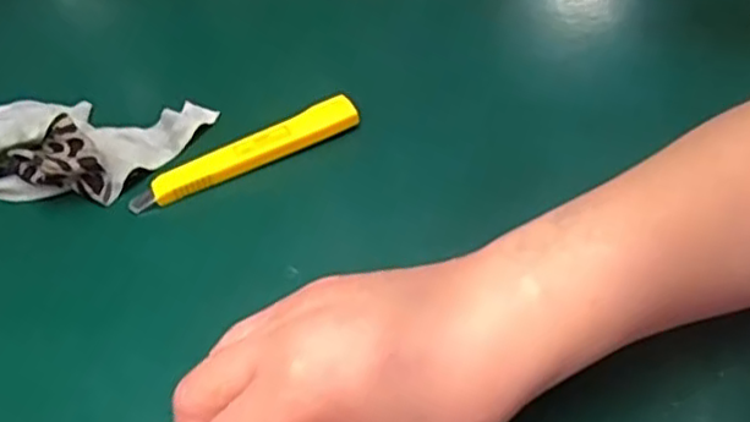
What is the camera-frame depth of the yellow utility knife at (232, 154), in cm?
39.8
